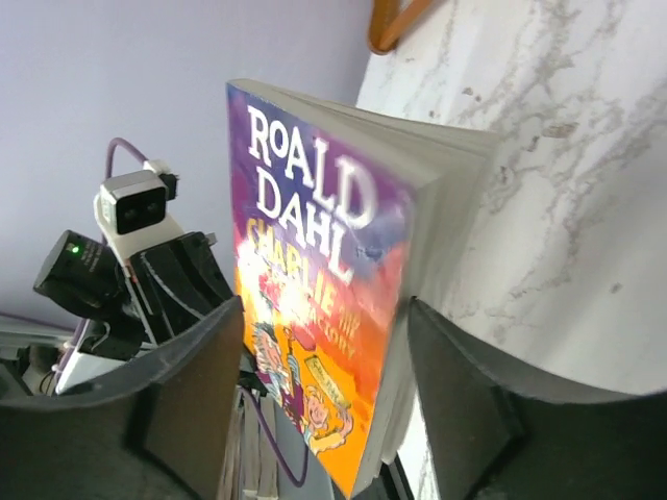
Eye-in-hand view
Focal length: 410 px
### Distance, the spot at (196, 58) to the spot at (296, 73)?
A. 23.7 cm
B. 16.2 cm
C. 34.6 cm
B. 16.2 cm

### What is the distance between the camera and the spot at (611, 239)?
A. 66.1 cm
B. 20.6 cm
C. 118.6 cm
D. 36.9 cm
B. 20.6 cm

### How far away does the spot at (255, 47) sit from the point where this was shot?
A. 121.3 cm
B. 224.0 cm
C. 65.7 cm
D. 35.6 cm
C. 65.7 cm

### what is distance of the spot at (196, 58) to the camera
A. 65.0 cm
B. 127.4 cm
A. 65.0 cm

